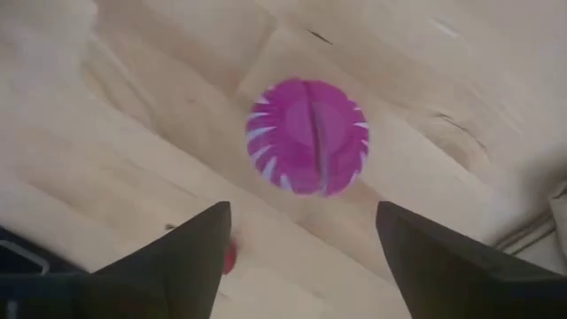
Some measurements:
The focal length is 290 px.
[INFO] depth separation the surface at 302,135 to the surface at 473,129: 3.5 cm
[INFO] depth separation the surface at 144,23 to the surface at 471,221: 3.0 cm
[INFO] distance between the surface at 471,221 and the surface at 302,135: 13.3 cm
